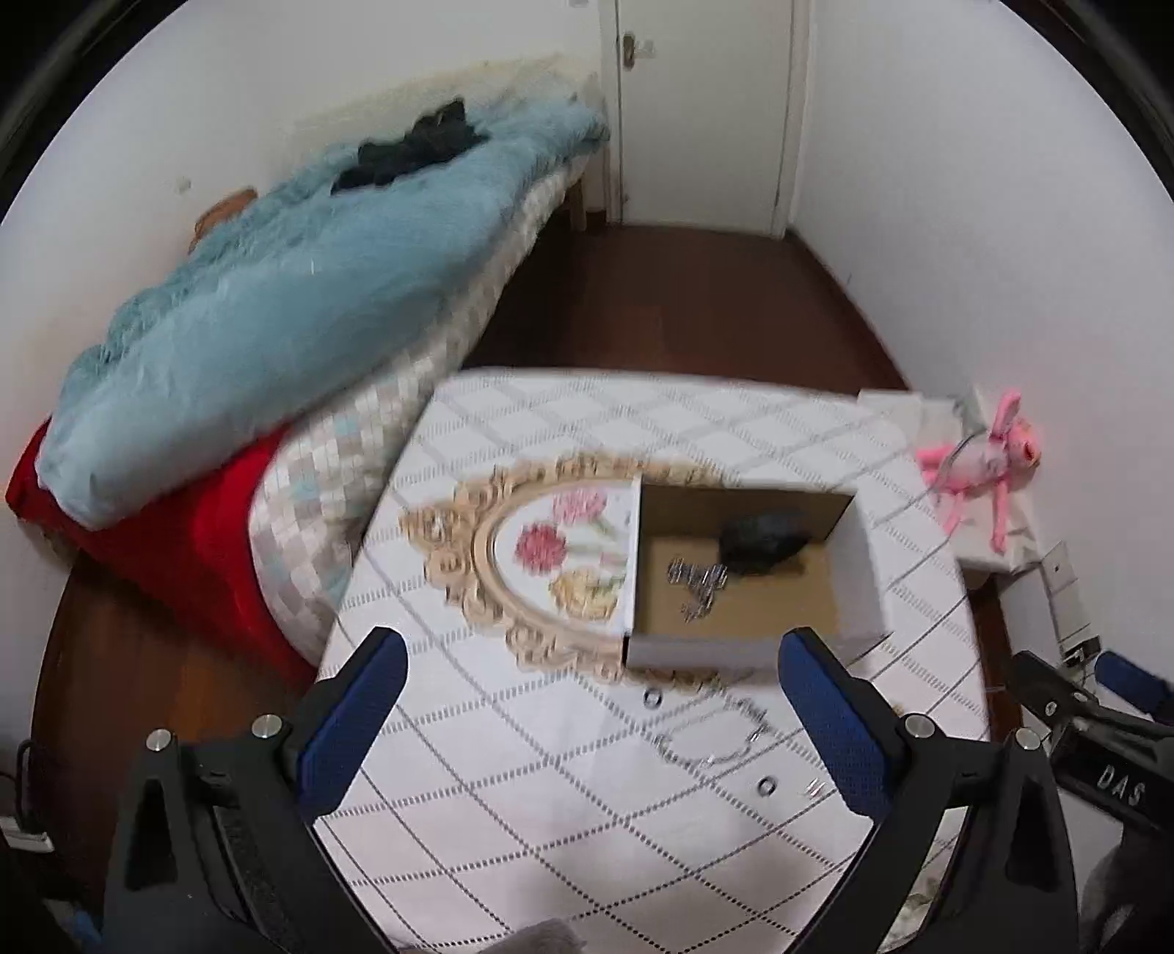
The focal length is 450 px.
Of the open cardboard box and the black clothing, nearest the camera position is the open cardboard box.
